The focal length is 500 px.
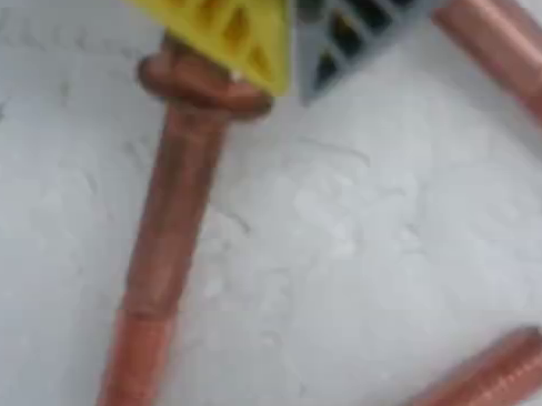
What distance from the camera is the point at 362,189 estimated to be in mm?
124

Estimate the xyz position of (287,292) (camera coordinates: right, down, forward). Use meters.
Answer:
(0.004, 0.022, 0.126)

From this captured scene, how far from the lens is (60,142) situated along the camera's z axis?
4.84 inches

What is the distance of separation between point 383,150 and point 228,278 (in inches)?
1.96

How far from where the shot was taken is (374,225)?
124mm

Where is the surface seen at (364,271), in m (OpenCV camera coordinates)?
(0.023, 0.017, 0.125)

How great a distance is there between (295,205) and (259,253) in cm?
1.5

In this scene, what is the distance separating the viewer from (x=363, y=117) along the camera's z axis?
4.78 inches

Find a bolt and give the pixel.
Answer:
(160, 269)

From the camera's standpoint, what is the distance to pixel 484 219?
0.404 ft

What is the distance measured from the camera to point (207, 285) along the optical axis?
0.416ft

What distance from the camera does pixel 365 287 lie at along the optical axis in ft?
0.413

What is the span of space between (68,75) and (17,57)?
0.041ft

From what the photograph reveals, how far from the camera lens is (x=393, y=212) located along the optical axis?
0.124m

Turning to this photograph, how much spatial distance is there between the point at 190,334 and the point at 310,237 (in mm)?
39
